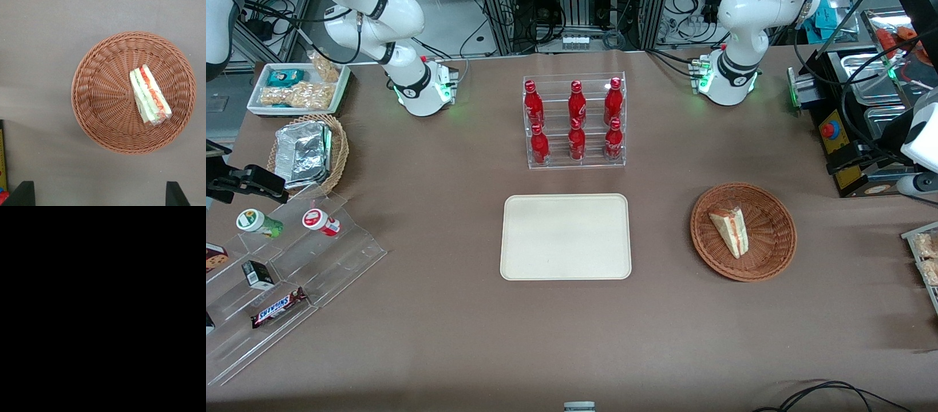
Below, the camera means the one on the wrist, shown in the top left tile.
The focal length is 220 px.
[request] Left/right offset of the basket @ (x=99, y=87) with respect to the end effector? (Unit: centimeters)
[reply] 3.2 to the left
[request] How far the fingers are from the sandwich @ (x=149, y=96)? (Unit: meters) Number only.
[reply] 0.346
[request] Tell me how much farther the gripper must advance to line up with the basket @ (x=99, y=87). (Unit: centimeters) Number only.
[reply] 41.5
